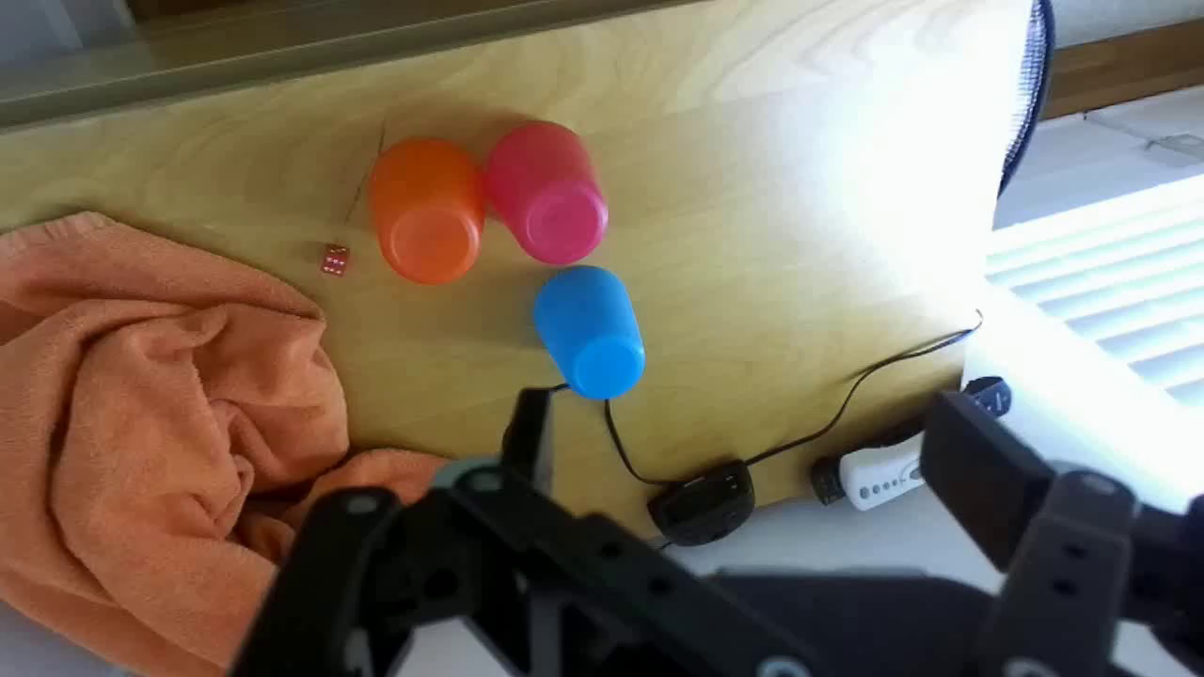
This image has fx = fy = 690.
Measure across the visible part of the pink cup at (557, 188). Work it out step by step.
Physical span: about 6.6 cm
Edges: (500, 217), (593, 171)
Span in pixels = sqrt((593 - 500)^2 + (217 - 171)^2) = 104 px
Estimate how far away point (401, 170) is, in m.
0.412
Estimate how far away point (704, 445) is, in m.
0.645
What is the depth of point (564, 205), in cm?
39.4
